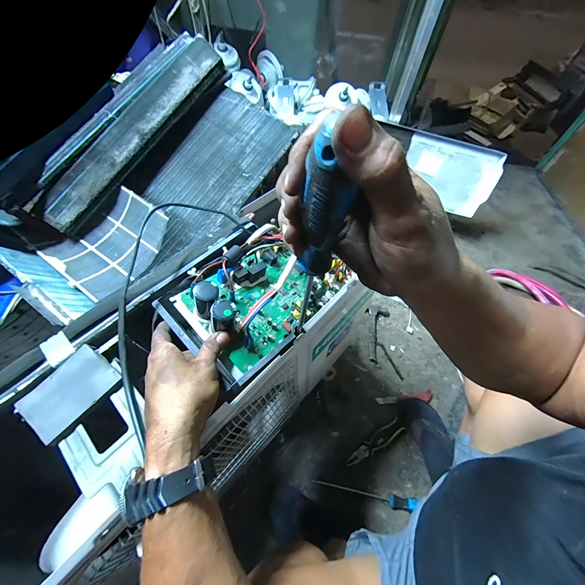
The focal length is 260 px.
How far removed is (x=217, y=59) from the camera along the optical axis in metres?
0.63

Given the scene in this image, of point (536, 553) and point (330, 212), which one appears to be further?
point (536, 553)

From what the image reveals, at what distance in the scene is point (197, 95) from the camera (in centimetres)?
64.2

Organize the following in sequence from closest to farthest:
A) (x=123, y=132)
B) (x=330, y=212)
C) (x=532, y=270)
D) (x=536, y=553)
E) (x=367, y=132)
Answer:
(x=367, y=132), (x=330, y=212), (x=536, y=553), (x=123, y=132), (x=532, y=270)

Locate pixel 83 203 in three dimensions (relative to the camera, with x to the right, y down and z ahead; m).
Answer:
(-0.455, -0.195, 0.560)

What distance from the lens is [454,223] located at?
4.269ft

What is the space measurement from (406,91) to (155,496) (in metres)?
1.27

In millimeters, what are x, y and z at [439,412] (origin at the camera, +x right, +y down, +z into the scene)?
(455, 371, 795)

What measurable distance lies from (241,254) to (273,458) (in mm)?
592

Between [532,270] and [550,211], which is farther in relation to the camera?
[550,211]

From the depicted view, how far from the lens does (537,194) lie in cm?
157.5

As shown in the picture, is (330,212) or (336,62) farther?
(336,62)

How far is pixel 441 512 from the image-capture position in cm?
32.4

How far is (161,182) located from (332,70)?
4.105ft

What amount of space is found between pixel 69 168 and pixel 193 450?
2.141 feet

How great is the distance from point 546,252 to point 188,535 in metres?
1.76

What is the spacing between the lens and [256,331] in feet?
1.16

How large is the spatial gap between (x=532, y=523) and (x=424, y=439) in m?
0.55

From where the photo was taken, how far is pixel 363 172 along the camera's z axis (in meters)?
0.12

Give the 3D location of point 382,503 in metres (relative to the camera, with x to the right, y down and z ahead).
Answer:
(0.231, 0.540, 0.658)

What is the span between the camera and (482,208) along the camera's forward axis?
1.41m

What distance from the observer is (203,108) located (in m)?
0.67

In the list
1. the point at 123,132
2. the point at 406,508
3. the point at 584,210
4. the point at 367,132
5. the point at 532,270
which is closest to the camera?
the point at 367,132
